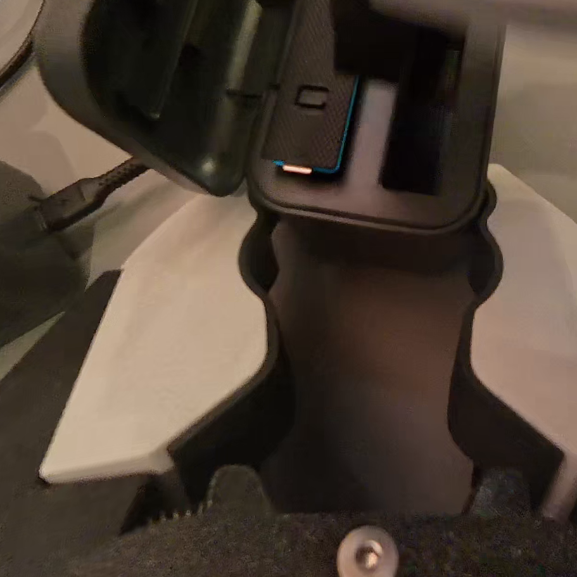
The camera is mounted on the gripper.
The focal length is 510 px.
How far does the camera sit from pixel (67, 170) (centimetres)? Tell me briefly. About 17 cm.
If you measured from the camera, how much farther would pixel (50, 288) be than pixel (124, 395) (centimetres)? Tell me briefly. Around 7 cm, I think.
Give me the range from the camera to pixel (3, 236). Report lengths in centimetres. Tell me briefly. The depth is 14 cm.
